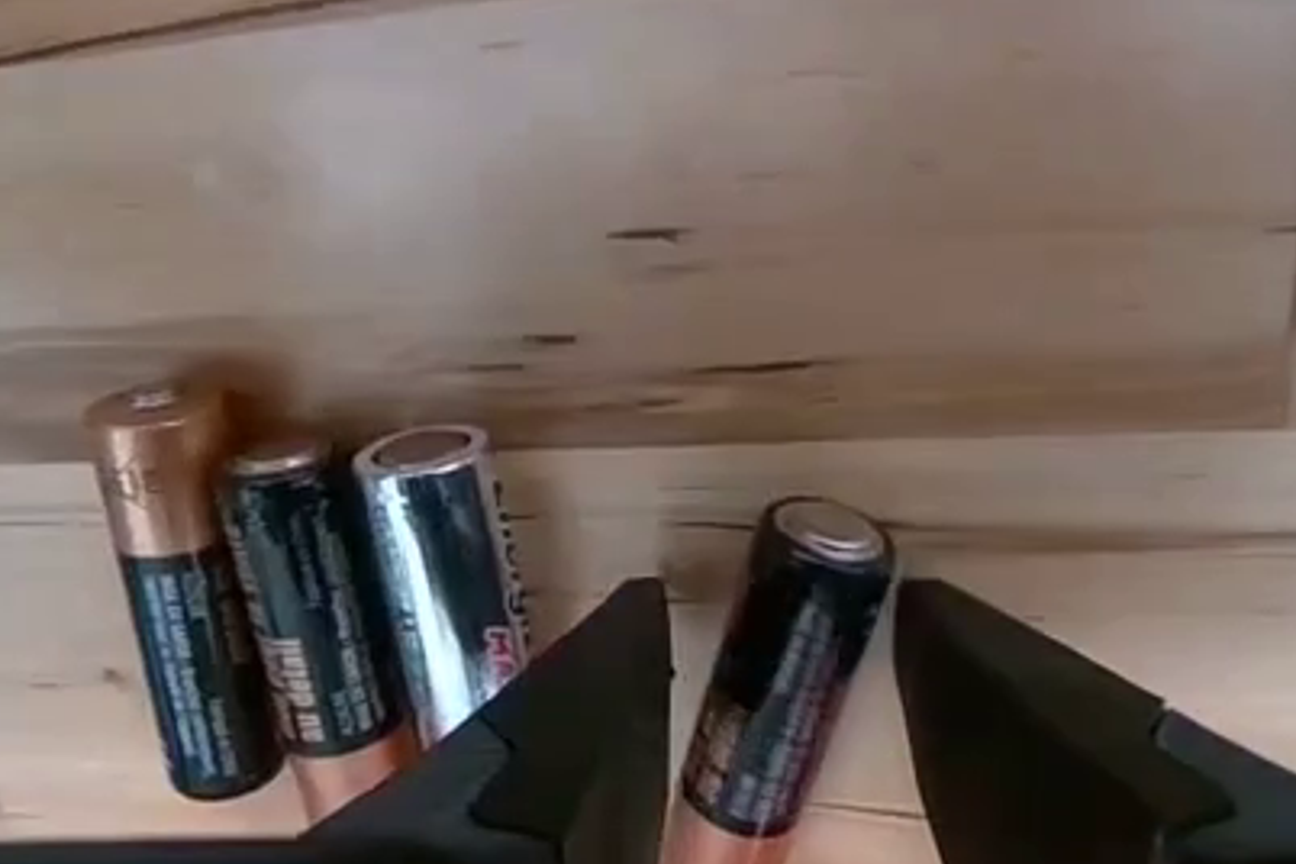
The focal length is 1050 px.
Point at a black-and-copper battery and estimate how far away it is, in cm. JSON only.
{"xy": [156, 423], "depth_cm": 10.4}
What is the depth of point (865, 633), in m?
0.103
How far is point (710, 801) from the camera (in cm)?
11.0
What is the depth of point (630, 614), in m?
0.094
